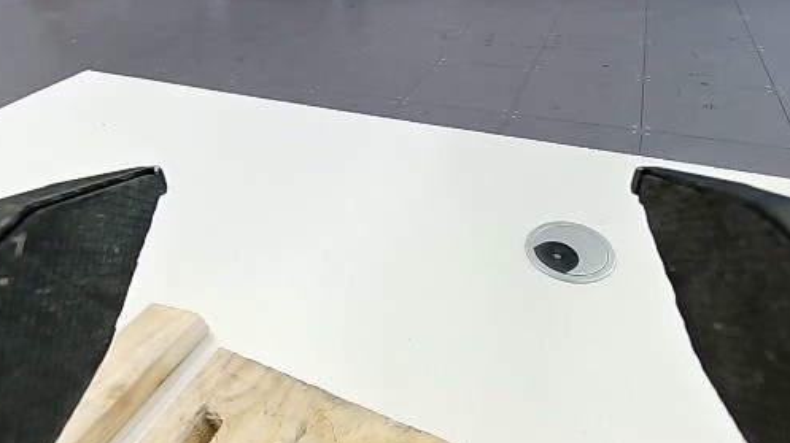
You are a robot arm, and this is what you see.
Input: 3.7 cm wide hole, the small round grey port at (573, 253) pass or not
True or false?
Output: false
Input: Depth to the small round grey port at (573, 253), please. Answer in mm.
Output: 326 mm
